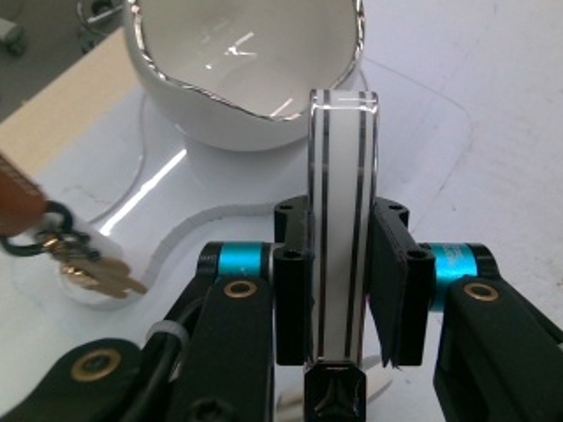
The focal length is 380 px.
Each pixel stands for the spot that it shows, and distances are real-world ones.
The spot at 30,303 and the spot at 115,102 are 15.2 cm apart.
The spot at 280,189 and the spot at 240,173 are 2.9 cm apart.
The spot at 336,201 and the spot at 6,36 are 148.5 cm apart.
